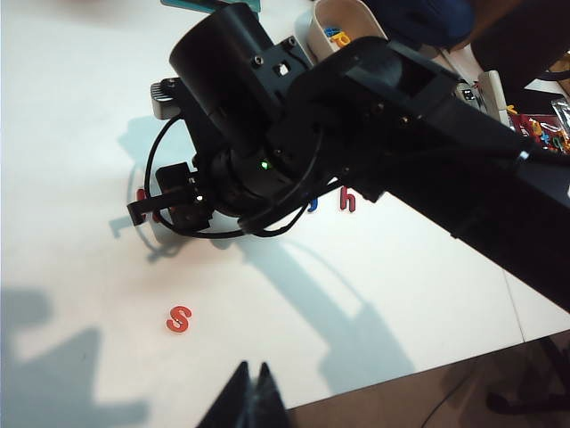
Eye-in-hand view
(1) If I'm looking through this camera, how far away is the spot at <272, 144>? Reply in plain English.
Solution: The depth of the spot at <272, 144> is 22.8 centimetres.
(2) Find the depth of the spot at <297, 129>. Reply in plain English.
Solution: The camera is separated from the spot at <297, 129> by 20.4 centimetres.
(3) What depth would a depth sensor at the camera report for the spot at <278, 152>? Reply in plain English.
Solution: From the viewpoint of this photo, the spot at <278, 152> is 22.7 centimetres away.
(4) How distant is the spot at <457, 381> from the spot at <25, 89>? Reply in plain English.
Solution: Between the spot at <25, 89> and the spot at <457, 381>, the distance is 150.6 centimetres.
